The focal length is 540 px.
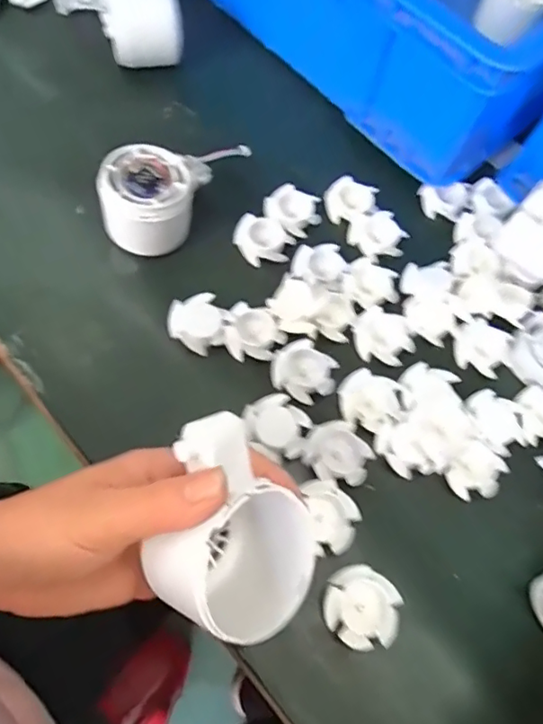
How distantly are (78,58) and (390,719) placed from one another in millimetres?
539

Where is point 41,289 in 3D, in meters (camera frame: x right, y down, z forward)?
(-0.163, -0.051, 0.381)

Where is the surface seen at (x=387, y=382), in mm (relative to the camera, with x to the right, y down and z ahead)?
(79, 14, 362)

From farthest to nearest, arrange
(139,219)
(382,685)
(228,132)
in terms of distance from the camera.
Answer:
(228,132) > (139,219) > (382,685)

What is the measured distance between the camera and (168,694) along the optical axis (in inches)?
31.46

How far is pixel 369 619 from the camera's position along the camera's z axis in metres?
0.304

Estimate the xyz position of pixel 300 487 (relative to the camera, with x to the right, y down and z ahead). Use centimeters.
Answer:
(1.8, 7.6, 32.5)

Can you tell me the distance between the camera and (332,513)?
325mm

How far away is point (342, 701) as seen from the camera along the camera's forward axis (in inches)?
11.44

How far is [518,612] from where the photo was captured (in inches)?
12.94

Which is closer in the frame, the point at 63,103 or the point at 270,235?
the point at 270,235

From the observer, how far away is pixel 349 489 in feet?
1.080

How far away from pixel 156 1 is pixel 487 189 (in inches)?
12.18

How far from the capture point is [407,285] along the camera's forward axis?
39.8cm

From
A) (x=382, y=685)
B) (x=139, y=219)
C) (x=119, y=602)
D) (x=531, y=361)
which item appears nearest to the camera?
(x=119, y=602)

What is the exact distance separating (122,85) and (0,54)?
106 mm

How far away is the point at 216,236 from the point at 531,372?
0.248m

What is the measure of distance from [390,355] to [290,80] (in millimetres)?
272

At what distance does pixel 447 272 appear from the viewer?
396 mm

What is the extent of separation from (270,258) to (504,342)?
7.03 inches

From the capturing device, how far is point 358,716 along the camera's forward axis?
28.7 cm

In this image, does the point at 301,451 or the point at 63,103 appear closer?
the point at 301,451

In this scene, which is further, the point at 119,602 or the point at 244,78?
the point at 244,78
